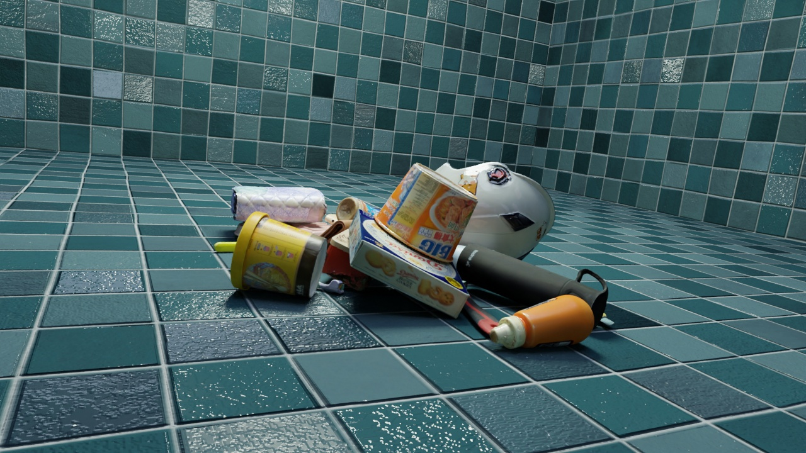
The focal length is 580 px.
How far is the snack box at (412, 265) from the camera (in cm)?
90.0
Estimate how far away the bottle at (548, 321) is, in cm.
76.2
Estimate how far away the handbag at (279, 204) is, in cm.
126.2
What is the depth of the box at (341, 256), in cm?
99.4
